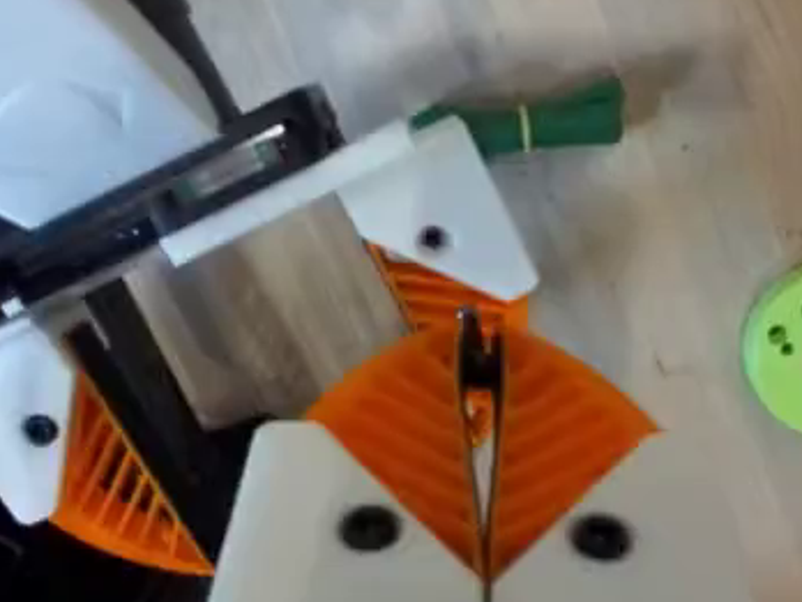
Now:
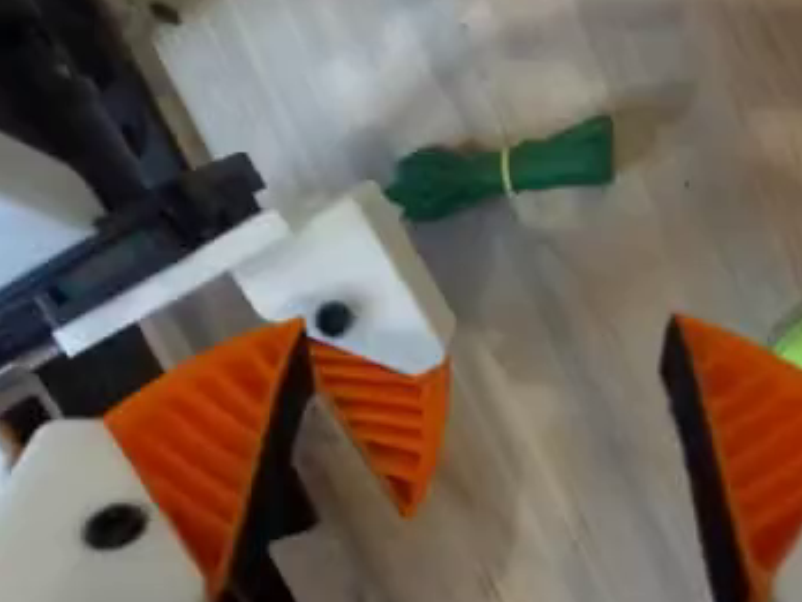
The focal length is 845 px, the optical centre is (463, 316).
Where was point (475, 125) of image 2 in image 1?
[489, 83]
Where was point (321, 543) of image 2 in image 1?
hidden
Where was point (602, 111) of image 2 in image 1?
[611, 74]
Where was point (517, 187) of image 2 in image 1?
[534, 144]
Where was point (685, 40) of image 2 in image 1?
[689, 11]
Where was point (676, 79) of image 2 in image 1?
[679, 47]
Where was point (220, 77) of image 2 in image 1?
[232, 26]
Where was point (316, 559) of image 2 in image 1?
hidden
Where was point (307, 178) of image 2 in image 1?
hidden
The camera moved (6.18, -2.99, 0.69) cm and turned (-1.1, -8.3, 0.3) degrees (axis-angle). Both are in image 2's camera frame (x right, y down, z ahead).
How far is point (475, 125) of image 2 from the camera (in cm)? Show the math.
Match in image 1: (489, 83)
Lens distortion: small
Without the rotation = (489, 83) rotated by (1.1, 8.3, -0.3) degrees = (612, 61)
Parallax in x = 612 - 475 = 137 px
Pixels from centre = 612 - 463 = 149 px
Depth = (focal length * move right - pixels from centre * move ahead) / parallax = (845 * 6.18 - 149 * 0.69) / 137 = (5222.1 - 102.81) / 137 = 5119.29 / 137 = 37.4 cm
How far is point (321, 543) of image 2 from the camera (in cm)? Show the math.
Match in image 1: hidden, so can't triangulate
Estimated depth ≈ 46.2 cm
